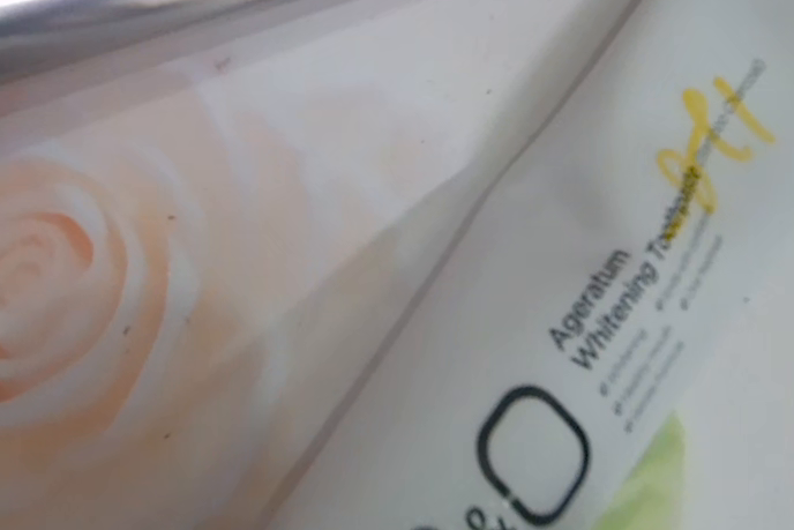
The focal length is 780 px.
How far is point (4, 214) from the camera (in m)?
0.109
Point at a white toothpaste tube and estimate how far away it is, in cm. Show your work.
Position in the image: (506, 413)
Endpoints: (394, 340), (615, 489)
Size in pixels = √((615 - 394)² + (489 - 340)²) = 267 px
Real size ≈ 3.7 cm
Distance from the camera = focal length · real size / size in pixels = 780 · 3.7 / 267 = 10.8 cm
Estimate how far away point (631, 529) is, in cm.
12.2
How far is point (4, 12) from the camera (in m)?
0.099
